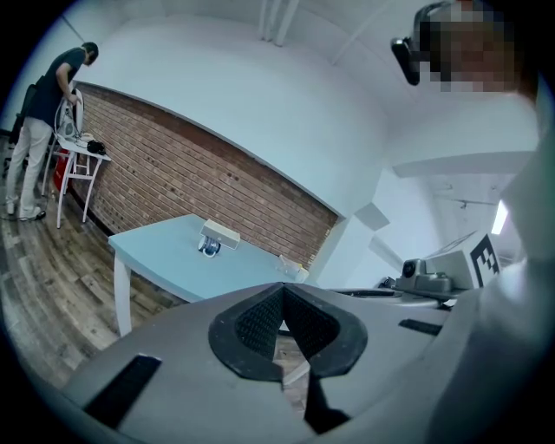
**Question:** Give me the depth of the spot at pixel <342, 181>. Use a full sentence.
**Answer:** The spot at pixel <342, 181> is at a depth of 1.126 m.

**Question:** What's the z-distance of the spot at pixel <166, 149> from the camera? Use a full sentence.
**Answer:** The distance between the lens and the spot at pixel <166, 149> is 0.846 m.

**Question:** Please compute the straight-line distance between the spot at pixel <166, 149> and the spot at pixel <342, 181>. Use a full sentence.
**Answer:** From the spot at pixel <166, 149> to the spot at pixel <342, 181> it is 1.615 m.

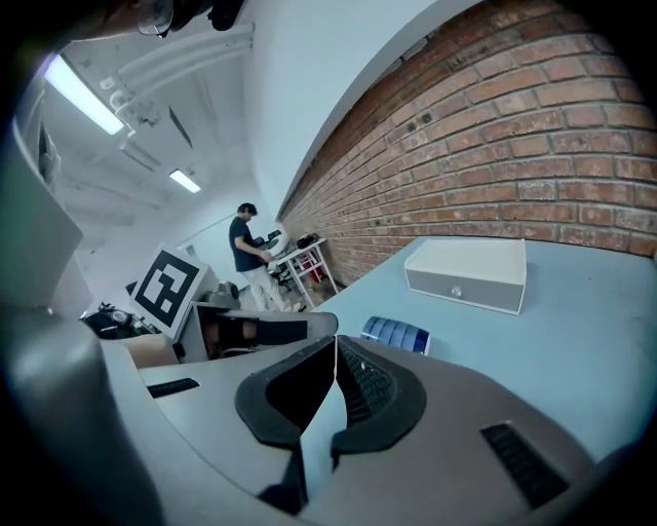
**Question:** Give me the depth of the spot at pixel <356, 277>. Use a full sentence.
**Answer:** The spot at pixel <356, 277> is at a depth of 1.498 m.

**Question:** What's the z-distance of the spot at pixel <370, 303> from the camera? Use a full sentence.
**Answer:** The distance between the lens and the spot at pixel <370, 303> is 0.395 m.

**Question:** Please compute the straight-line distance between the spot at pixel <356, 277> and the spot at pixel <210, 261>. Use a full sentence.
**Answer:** From the spot at pixel <356, 277> to the spot at pixel <210, 261> it is 4.142 m.

